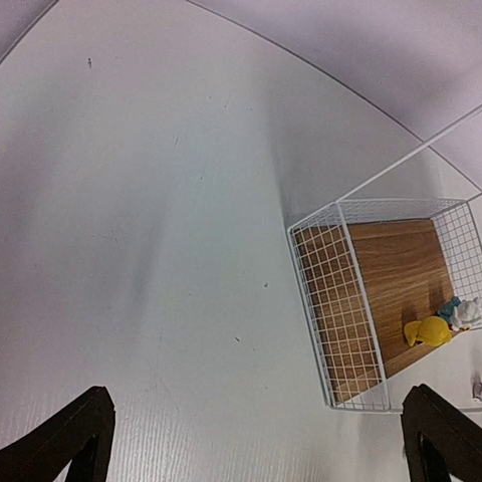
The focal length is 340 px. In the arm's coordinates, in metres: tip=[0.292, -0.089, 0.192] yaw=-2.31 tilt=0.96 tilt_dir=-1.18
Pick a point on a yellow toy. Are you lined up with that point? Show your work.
Yellow toy: pixel (433, 331)
Spot straight below the gripper: (134, 379)
Error right in the image ≈ 0.319 m
Error up in the image ≈ 0.047 m
Image right, in the arm's axes = (cos(yaw), sin(yaw)) = (cos(-2.31), sin(-2.31)) = (-0.674, -0.739)
Image up, in the arm's axes = (-sin(yaw), cos(yaw)) = (0.739, -0.674)
Move = error right * image right + error up * image up = 0.319 * (-0.674, -0.739) + 0.047 * (0.739, -0.674) = (-0.180, -0.267) m
Goal = tip + move = (0.292, -0.089) + (-0.180, -0.267) = (0.112, -0.356) m
Length of the move = sqrt((-0.180)^2 + (-0.267)^2) = 0.322 m
Lined up (within 0.02 m)? 0.322 >= 0.02, so no
